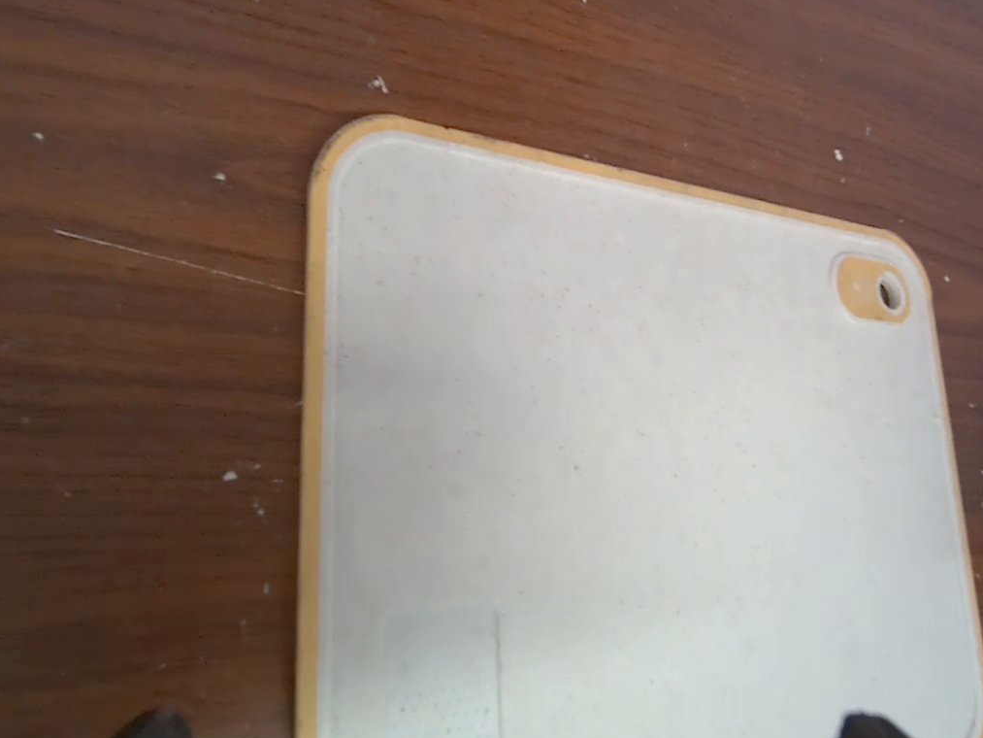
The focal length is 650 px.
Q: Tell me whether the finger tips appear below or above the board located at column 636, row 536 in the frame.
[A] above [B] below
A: B
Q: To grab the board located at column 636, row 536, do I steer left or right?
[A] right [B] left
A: A
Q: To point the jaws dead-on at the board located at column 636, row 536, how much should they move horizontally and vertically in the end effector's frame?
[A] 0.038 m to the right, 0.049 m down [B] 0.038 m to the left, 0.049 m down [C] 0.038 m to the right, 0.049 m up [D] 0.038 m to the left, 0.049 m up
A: A
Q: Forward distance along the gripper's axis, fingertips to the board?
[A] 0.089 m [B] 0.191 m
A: A
